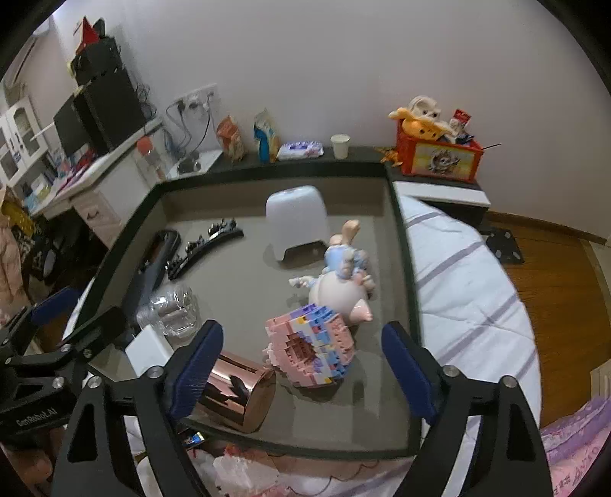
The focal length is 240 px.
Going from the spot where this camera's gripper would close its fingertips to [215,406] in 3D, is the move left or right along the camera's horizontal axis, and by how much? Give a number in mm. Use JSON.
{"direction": "left", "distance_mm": 50}

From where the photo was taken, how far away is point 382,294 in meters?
0.182

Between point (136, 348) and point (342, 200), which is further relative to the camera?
point (342, 200)

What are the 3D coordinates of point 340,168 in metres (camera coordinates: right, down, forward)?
(0.038, -0.092, 0.217)

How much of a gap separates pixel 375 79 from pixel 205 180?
34.32 inches

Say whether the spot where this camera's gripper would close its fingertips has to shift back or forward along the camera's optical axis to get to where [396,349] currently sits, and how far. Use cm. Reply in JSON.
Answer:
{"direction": "back", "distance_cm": 3.9}

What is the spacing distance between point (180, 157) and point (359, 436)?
135.0 centimetres

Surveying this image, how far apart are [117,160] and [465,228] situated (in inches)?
45.41

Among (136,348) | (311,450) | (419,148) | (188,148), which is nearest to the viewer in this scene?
(311,450)

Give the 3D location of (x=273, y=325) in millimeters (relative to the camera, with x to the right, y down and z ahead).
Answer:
(-17, 39, 140)

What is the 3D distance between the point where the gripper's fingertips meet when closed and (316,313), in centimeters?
1.1

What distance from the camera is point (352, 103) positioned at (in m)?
0.800

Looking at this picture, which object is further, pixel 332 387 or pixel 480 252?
pixel 480 252

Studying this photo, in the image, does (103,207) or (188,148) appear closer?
(103,207)

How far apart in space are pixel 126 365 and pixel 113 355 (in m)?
0.027

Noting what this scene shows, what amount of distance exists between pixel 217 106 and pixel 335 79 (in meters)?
0.543

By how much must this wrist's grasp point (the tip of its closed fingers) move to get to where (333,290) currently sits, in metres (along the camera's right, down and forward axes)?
(0.019, -0.019, 0.018)

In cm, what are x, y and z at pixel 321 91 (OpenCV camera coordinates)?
(8.4, -69.8, 77.9)

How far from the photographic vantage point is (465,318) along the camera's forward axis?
15.5 cm

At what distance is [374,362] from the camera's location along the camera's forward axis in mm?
151

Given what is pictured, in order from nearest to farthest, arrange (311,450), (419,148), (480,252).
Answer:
(311,450) → (480,252) → (419,148)

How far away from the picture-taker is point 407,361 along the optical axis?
7.8cm

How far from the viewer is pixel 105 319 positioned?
0.312 feet

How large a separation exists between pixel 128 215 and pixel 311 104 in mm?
925

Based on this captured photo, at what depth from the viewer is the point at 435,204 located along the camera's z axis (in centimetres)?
71.6

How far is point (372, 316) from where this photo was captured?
0.173 metres

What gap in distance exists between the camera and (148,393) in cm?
5.6
